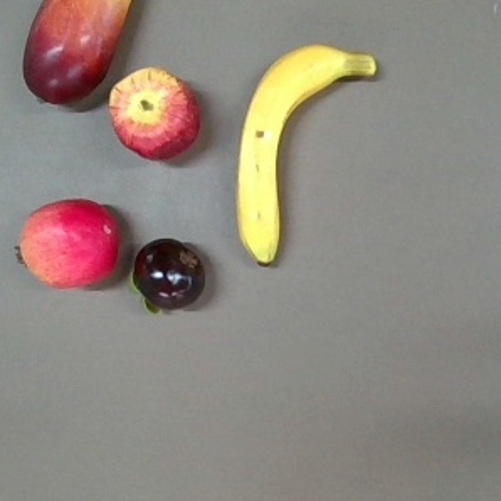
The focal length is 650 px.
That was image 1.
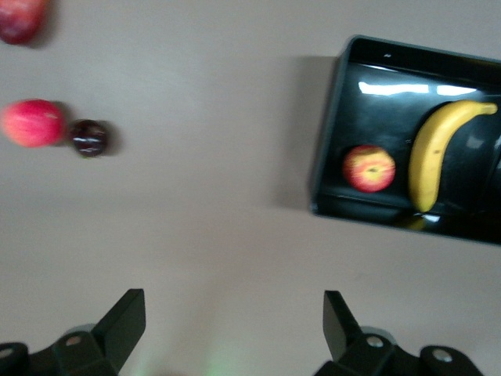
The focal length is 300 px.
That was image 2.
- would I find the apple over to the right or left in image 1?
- Left
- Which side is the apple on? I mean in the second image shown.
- Right
